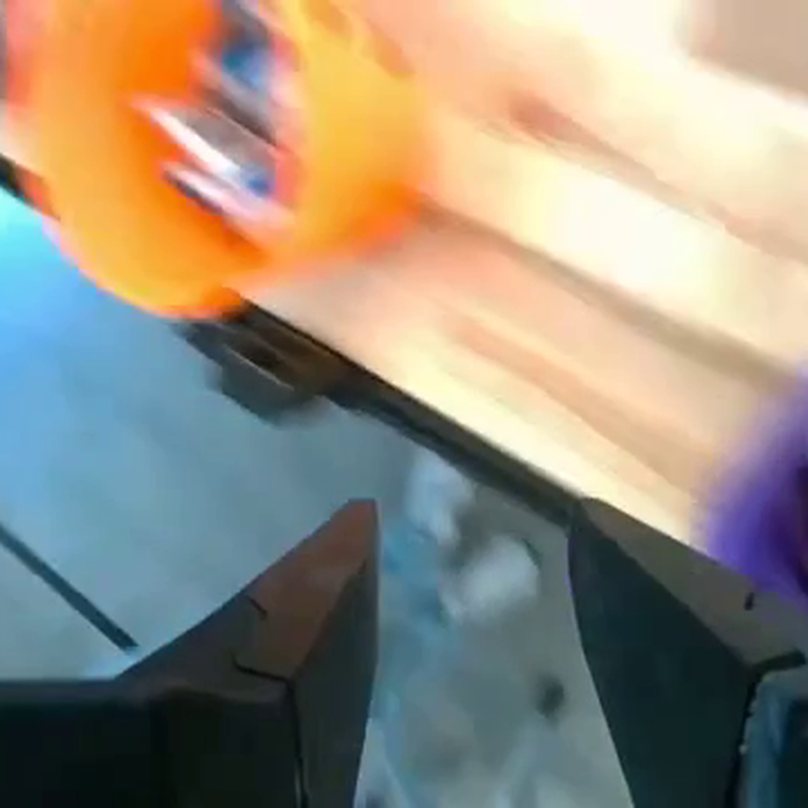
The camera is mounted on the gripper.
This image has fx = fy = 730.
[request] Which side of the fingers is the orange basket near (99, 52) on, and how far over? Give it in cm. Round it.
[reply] Left by 15 cm.
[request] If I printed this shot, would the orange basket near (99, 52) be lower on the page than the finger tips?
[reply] No.
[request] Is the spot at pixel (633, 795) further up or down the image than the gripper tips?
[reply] Down.
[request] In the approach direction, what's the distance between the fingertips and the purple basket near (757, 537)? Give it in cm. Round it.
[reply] ~11 cm.
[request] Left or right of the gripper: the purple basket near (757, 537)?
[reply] Right.
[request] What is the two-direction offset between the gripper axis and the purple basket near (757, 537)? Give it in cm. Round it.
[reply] Right by 10 cm, down by 7 cm.
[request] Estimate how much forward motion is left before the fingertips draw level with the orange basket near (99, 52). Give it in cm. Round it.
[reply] ~25 cm.
